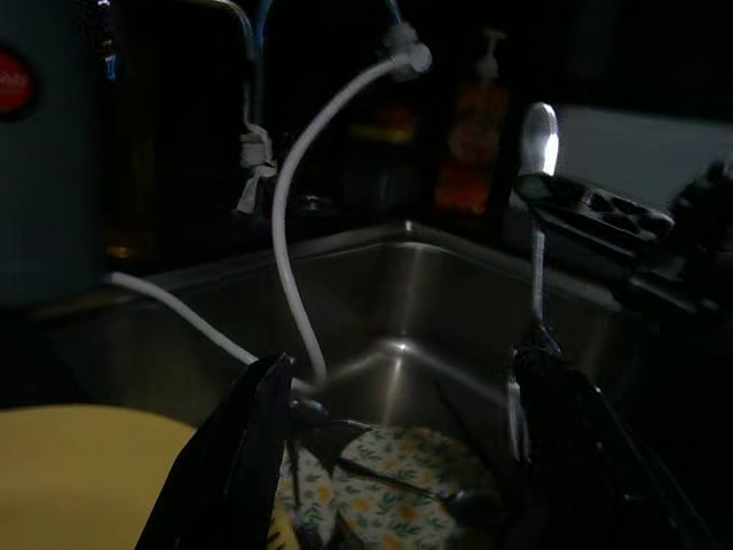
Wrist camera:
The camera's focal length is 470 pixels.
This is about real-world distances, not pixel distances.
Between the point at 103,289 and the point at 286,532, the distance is 30.7 cm.
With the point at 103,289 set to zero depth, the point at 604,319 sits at 16.1 cm.
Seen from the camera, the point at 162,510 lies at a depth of 6.5 cm.
